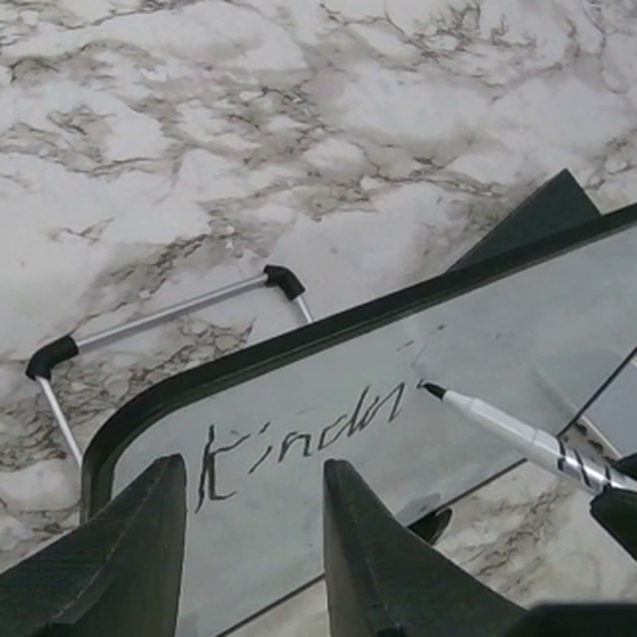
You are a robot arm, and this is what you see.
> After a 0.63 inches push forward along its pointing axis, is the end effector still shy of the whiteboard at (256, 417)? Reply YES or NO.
YES.
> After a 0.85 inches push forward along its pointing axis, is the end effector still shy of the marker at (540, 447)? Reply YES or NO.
YES.
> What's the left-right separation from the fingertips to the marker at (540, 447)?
Looks like 8.3 centimetres right.
